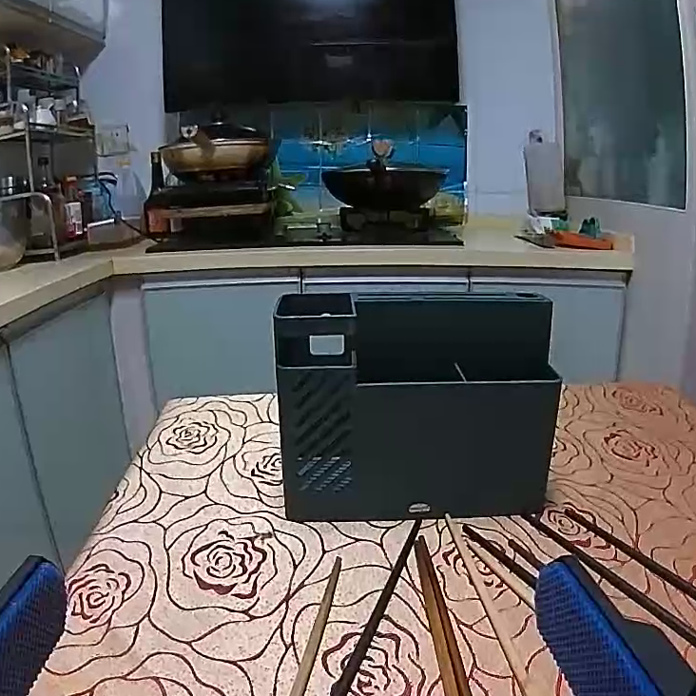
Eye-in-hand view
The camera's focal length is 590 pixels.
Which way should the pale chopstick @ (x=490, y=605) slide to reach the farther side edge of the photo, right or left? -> left
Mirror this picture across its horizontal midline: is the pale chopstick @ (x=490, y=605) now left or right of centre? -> right
